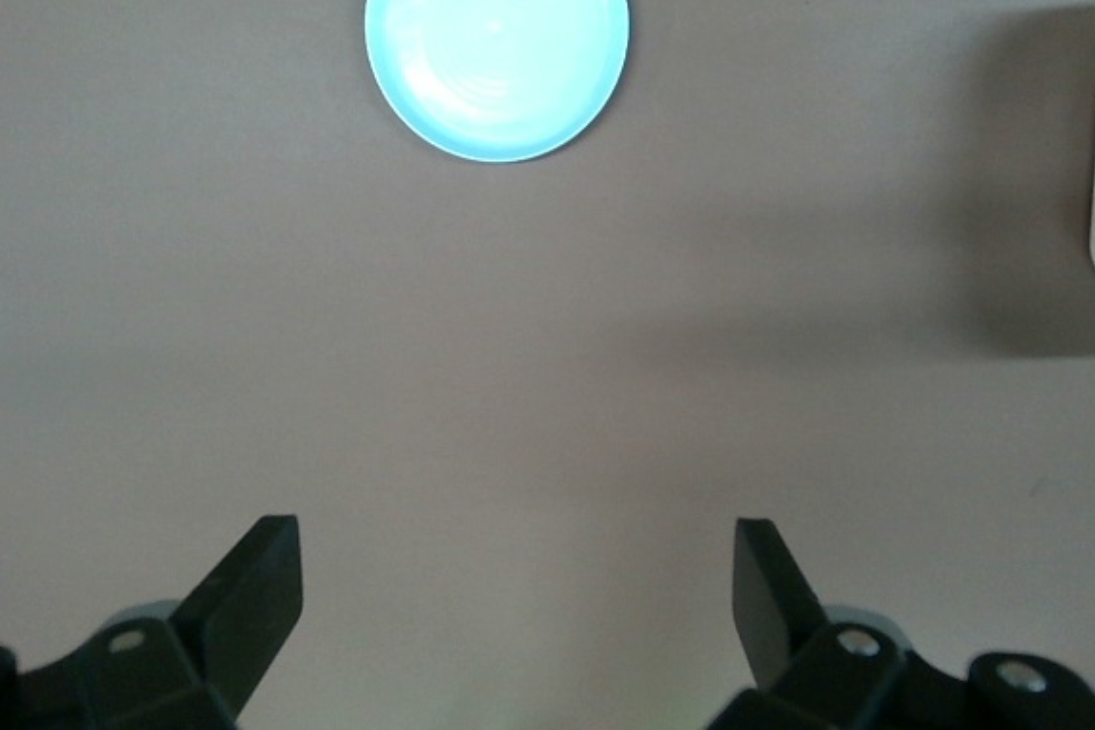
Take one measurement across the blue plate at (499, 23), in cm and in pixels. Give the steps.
True size ≈ 18.7 cm
Edges: (365, 23), (628, 23)
Size in pixels = 628 − 365 = 263 px
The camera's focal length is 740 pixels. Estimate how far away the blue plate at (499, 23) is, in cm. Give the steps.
Distance = focal length × true size / size in pixels = 740 × 18.7 / 263 = 52.6 cm
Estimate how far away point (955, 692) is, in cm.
10.1
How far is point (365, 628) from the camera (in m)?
0.626
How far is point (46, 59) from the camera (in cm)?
54.6
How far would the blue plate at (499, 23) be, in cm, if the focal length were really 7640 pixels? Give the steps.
Distance = focal length × true size / size in pixels = 7640 × 18.7 / 263 = 543.2 cm
